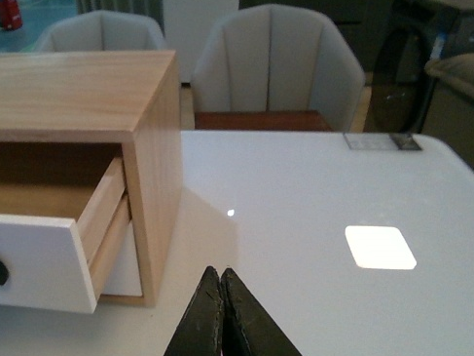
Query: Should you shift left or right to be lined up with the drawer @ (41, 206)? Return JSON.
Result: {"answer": "left"}
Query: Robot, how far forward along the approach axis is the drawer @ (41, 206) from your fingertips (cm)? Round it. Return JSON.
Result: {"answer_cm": 24}
